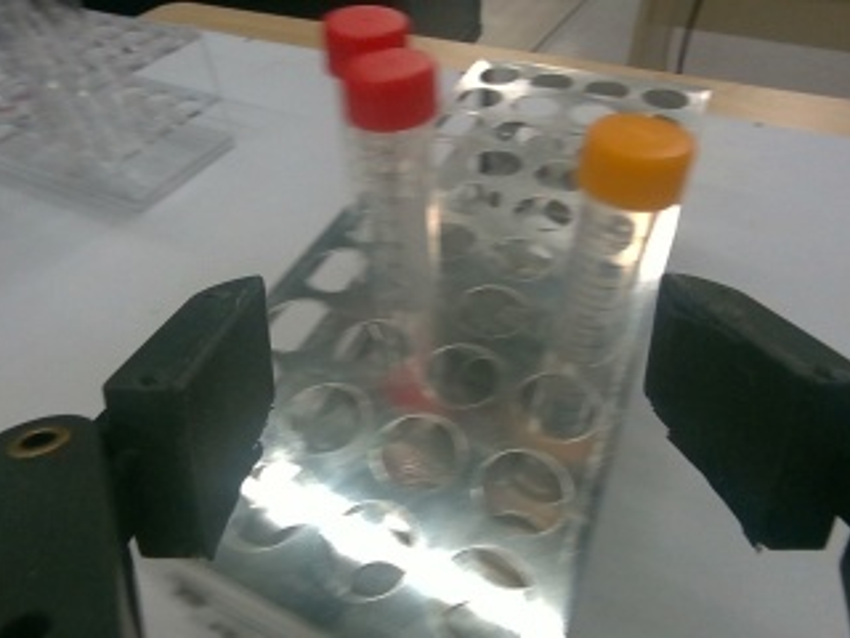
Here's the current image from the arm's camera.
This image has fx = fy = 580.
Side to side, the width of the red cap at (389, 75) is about 0.02 m.
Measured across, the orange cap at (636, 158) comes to 0.02 m.
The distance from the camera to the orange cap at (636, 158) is 0.11 m.
